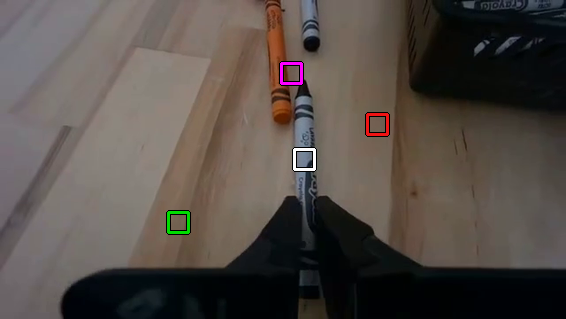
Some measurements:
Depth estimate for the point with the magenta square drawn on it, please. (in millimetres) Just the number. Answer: 137
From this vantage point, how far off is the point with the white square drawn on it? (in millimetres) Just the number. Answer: 114
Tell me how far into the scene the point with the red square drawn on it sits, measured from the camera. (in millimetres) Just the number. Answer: 127
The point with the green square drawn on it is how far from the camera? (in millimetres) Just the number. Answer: 109
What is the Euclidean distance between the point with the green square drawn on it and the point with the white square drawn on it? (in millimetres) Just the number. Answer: 54
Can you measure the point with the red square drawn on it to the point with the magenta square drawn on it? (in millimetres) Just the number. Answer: 47
